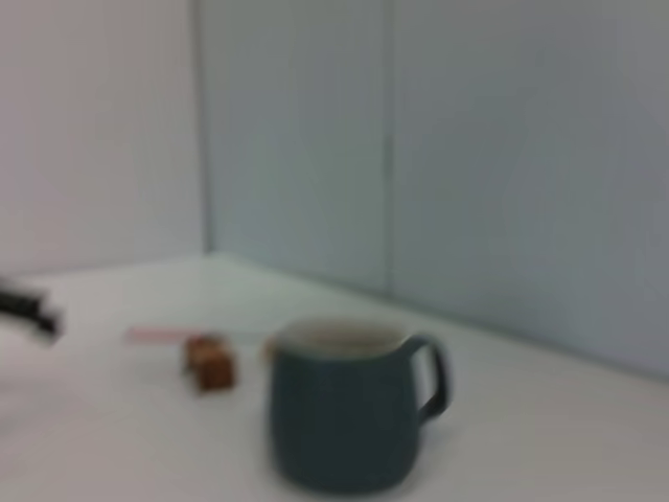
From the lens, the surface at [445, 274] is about 68.1 centimetres away.
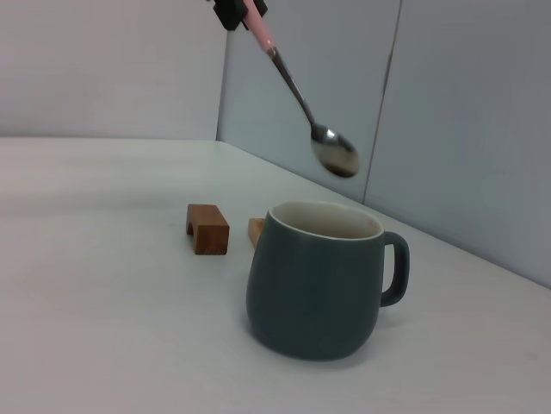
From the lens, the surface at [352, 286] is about 32.7 centimetres away.
